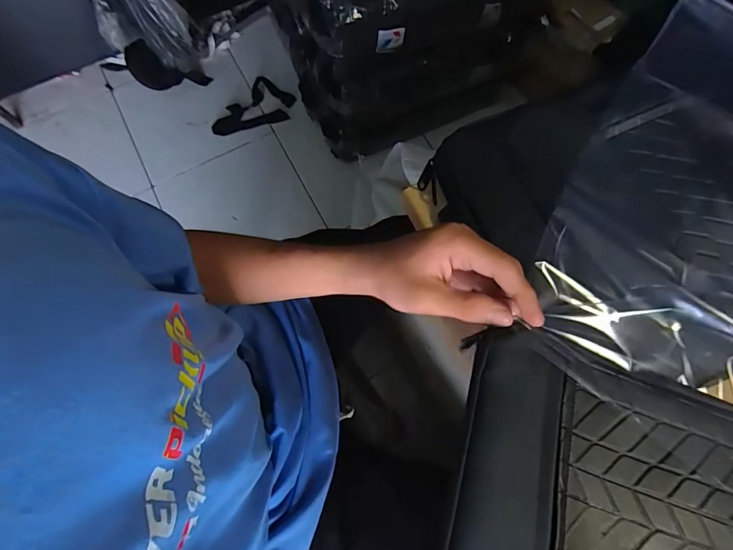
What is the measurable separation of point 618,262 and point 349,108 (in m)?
0.848

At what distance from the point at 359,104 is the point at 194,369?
91.3cm

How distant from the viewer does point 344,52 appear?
2.933ft

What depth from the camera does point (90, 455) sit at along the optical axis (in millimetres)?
170

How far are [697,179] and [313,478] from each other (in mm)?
453

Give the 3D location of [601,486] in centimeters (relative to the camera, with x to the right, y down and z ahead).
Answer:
(14.5, 13.0, 25.1)

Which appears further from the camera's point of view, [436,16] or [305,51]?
[305,51]

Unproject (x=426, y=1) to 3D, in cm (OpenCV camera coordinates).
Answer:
(12.8, -58.0, 86.2)

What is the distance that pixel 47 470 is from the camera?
155mm

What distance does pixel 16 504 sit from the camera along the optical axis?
0.145 m

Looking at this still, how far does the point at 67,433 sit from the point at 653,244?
15.85 inches

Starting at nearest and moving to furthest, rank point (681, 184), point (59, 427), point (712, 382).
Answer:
point (59, 427) < point (712, 382) < point (681, 184)

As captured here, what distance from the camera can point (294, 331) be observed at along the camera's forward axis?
458 millimetres

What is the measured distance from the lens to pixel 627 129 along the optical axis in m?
0.364

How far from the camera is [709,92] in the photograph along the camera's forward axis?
365 millimetres

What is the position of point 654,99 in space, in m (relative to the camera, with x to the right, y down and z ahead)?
(0.258, -0.158, 0.365)

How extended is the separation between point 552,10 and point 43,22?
1.273 m

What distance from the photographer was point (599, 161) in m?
0.353

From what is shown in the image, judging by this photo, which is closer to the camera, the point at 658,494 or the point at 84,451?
the point at 84,451

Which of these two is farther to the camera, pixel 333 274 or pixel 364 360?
pixel 364 360

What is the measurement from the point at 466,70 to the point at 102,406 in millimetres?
1070

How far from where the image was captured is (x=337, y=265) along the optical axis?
328mm

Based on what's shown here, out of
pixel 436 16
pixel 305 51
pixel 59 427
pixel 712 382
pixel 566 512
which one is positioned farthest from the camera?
pixel 305 51
